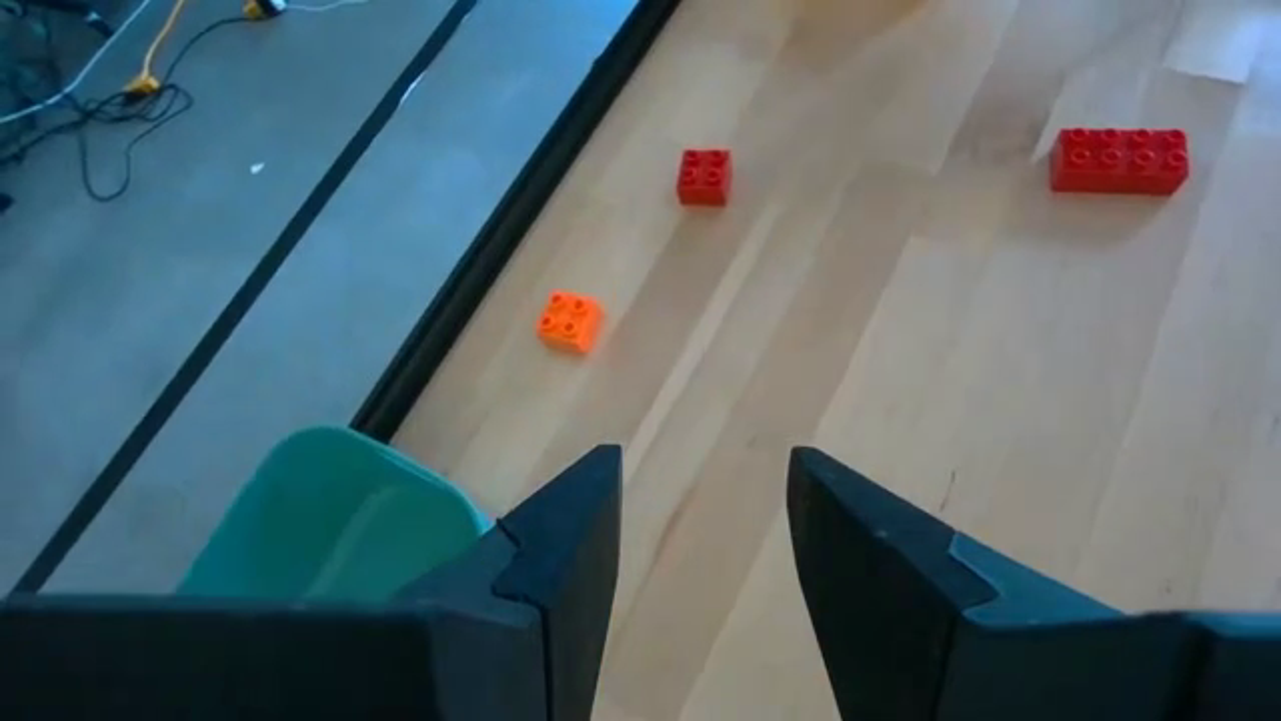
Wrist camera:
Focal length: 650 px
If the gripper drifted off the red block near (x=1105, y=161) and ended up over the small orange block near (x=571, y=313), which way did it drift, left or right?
Left
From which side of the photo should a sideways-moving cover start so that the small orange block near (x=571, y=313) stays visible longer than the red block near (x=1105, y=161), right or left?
Right
